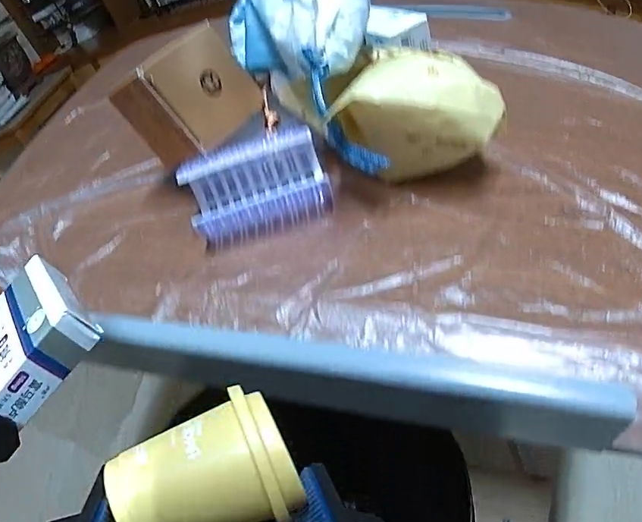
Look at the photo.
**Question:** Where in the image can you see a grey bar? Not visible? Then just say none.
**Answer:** [358, 369]

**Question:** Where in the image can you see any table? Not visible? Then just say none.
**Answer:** [577, 221]

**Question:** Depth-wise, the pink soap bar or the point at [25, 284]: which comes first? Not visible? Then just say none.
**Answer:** none

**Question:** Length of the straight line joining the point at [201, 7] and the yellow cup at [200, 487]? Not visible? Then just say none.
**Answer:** Somewhere around 1951 mm.

